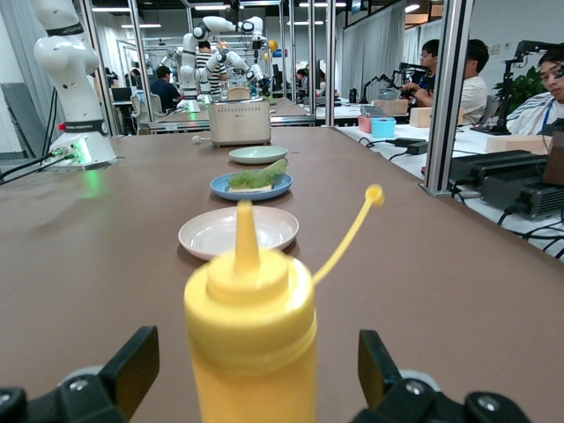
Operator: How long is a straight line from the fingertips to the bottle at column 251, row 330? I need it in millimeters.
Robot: approx. 19 millimeters
